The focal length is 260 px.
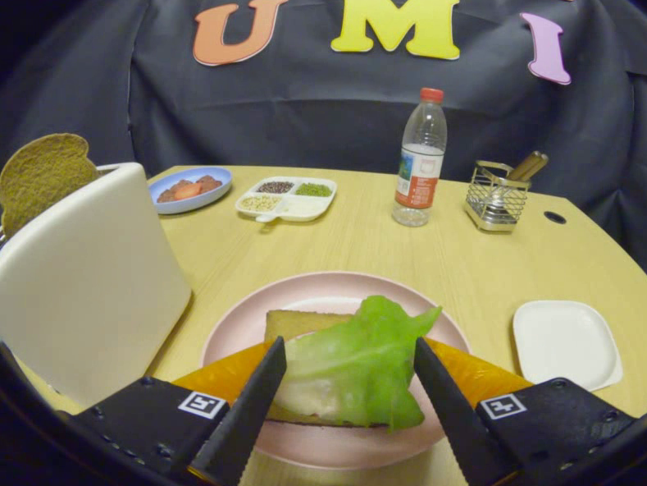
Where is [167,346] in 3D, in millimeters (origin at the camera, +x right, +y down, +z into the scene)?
(-152, 113, 199)

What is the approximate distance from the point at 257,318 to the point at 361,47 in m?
0.757

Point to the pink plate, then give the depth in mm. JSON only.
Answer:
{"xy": [239, 334], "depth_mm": 209}

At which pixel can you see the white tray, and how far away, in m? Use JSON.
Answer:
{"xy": [566, 341], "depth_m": 0.167}

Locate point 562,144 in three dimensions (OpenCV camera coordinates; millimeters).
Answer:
(740, -349, 509)

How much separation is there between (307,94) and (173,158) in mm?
499

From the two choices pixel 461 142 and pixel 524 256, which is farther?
pixel 461 142

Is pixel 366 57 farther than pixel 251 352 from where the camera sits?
Yes

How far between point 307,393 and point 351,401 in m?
0.025

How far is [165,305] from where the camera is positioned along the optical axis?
0.200 metres

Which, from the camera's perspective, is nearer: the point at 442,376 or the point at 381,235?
the point at 442,376

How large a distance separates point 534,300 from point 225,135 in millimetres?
848

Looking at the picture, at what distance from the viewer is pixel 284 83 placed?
1.968 ft

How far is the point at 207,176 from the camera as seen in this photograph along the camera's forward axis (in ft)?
1.727

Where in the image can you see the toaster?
(87, 279)

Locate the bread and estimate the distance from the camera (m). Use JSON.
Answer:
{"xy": [292, 323], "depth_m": 0.212}

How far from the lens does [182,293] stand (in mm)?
228

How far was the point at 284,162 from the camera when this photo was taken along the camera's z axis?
0.739 m

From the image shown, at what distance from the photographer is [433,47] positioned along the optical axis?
0.472 m

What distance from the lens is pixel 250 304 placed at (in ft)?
0.749

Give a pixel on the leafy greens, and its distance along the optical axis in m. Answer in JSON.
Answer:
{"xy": [359, 362], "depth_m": 0.135}

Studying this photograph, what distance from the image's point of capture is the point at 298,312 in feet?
0.739
